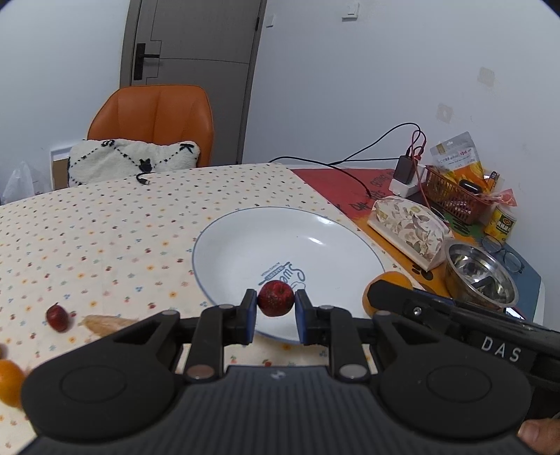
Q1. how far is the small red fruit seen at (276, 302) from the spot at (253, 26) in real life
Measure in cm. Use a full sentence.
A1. The Euclidean distance from the spot at (253, 26) to the small red fruit seen at (276, 302) measures 188.0 centimetres.

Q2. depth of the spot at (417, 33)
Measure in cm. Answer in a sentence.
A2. The distance from the camera to the spot at (417, 33) comes out to 60.7 centimetres.

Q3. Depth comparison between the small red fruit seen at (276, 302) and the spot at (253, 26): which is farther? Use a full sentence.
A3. Comparing how far the small red fruit seen at (276, 302) and the spot at (253, 26) are from the camera, the farther is the spot at (253, 26).

